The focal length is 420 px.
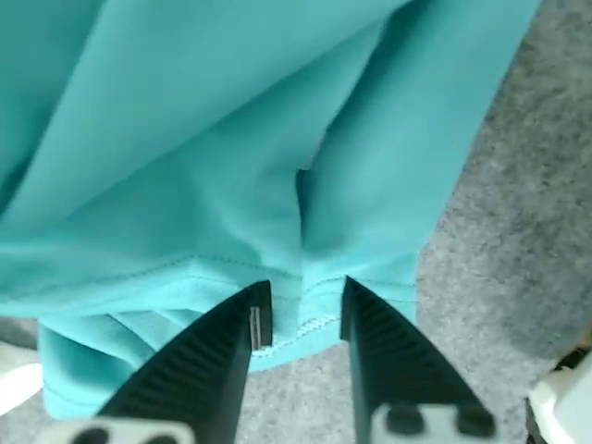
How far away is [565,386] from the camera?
0.604 ft

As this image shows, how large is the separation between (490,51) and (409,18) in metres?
0.03

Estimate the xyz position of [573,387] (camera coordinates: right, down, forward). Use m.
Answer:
(0.118, 0.069, 0.177)

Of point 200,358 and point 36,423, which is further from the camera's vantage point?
point 36,423

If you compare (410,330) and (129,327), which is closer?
(410,330)

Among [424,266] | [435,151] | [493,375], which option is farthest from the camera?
[493,375]

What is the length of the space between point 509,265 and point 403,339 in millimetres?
91

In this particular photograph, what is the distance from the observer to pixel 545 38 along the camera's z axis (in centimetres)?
13.0

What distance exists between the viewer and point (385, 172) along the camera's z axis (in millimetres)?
138

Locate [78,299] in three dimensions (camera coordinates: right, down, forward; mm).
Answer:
(-67, 23, 130)

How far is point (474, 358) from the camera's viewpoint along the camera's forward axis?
18.9cm

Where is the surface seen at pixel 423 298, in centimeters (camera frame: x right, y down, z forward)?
(5.2, 3.0, 16.9)

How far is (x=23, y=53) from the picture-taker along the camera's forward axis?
0.11m

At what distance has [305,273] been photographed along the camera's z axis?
14.5 centimetres

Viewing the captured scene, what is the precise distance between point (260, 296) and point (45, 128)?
7.9 centimetres

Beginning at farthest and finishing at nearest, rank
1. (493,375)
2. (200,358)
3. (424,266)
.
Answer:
(493,375)
(424,266)
(200,358)

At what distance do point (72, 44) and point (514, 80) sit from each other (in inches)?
5.22

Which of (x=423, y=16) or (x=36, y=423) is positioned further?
(x=36, y=423)

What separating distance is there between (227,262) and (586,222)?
0.462 feet

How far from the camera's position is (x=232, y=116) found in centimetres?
12.9

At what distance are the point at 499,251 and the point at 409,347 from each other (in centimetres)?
8.7

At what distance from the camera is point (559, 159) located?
0.495 feet

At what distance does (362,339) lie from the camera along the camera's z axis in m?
0.10
